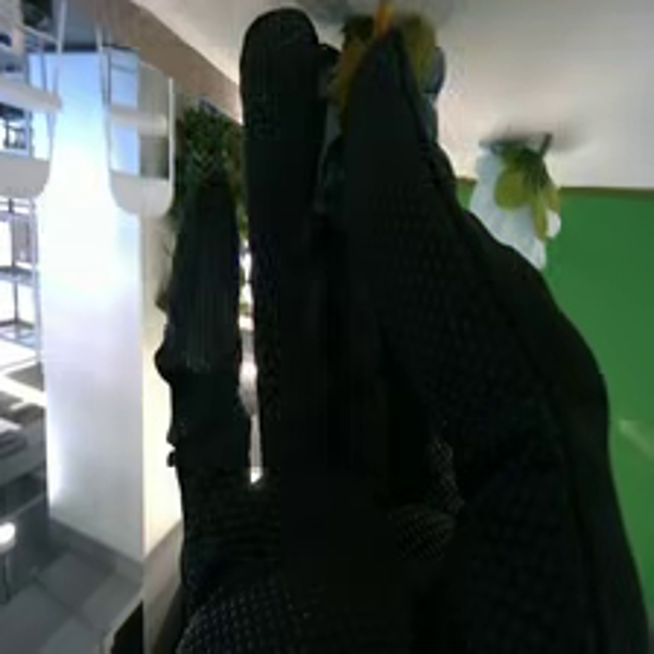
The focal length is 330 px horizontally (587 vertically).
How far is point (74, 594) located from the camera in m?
2.619

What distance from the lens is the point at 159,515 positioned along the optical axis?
2.805m

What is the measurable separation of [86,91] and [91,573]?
2.186 m

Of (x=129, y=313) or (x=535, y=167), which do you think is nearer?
(x=535, y=167)

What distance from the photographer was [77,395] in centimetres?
263.3

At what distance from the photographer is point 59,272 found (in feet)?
8.406

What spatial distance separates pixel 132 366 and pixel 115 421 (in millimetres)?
315

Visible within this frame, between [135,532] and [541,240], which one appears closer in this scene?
[541,240]

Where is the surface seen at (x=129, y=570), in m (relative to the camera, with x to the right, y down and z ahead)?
(-1.652, 1.144, 2.698)

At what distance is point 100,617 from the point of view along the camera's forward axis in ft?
8.394

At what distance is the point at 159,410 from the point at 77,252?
2.985 ft

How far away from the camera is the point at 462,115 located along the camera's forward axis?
0.146 m

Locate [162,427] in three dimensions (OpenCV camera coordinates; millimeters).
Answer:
(-1401, 484, 2737)

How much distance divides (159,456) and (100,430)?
1.479 ft

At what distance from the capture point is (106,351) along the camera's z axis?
2.552 metres

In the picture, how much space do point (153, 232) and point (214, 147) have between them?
0.592 metres

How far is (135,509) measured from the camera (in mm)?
2638

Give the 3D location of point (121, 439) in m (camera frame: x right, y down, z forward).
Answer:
(-1.659, 0.514, 2.600)

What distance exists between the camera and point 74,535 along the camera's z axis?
2745 mm

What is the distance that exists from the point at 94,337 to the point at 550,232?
3.086 metres

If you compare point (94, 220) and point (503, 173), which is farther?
point (94, 220)
